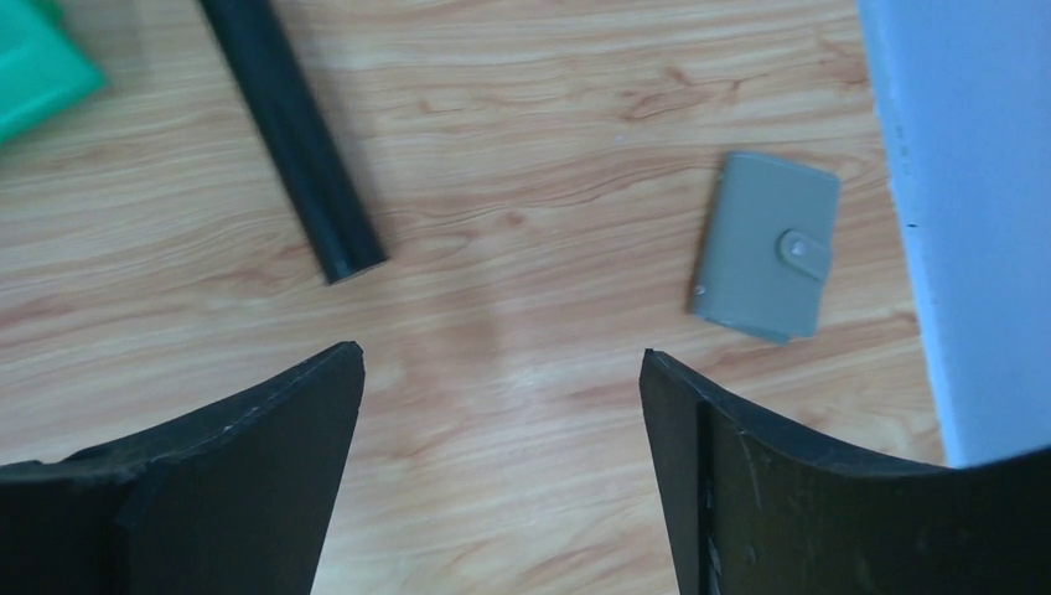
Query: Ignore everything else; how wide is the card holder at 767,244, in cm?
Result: Maybe 8 cm.
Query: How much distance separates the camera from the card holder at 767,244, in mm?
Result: It's roughly 324 mm from the lens.
